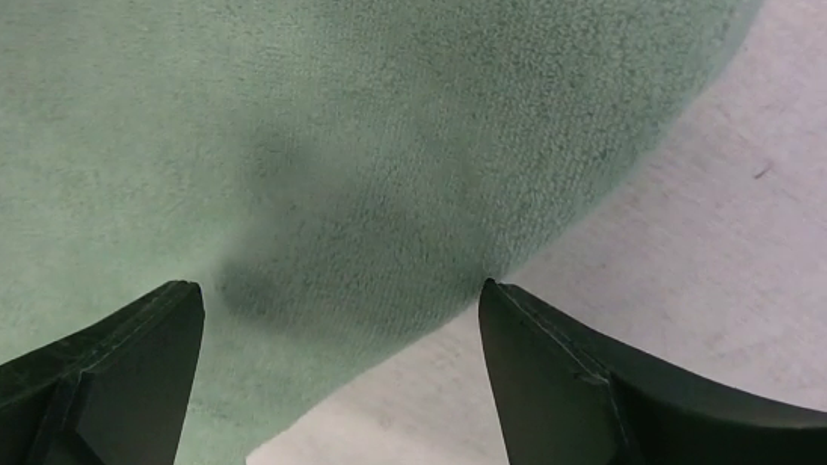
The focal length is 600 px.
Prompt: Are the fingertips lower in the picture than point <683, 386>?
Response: No

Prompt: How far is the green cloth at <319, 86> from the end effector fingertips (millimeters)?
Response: Approximately 51 mm

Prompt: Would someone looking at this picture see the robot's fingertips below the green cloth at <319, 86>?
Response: Yes

